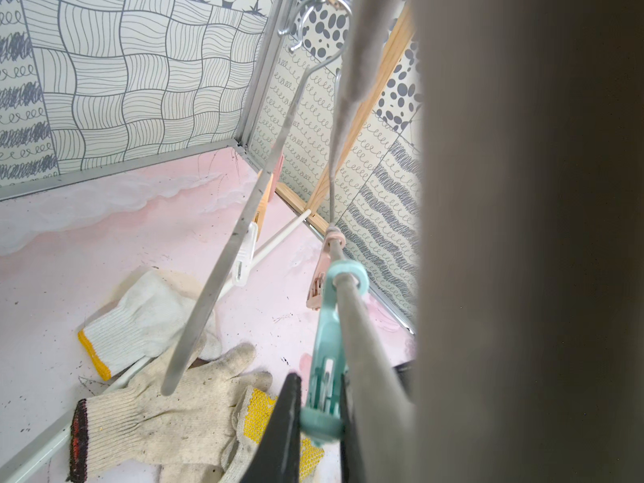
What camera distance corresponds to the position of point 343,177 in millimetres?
627

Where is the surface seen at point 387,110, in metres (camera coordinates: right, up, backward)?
(0.125, 0.236, -0.514)

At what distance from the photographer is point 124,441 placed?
0.285 meters

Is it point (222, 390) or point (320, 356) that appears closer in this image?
point (320, 356)

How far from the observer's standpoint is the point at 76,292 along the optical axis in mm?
355

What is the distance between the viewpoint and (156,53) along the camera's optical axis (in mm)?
426

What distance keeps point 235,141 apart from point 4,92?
42.6 centimetres

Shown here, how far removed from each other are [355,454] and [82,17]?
1.687 ft

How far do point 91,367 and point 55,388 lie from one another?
32mm

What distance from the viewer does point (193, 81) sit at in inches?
20.22

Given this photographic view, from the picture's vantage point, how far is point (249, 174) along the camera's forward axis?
646mm

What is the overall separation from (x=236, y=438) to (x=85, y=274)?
289 mm

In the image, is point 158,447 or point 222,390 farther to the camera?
point 222,390

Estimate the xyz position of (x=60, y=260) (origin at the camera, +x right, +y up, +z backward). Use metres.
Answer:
(-0.356, -0.024, -0.366)

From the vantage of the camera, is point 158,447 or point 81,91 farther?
point 81,91

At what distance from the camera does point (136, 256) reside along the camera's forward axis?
1.367ft

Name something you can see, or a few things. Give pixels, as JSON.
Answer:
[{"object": "teal peg", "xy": [328, 335]}]

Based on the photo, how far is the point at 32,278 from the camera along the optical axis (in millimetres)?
341
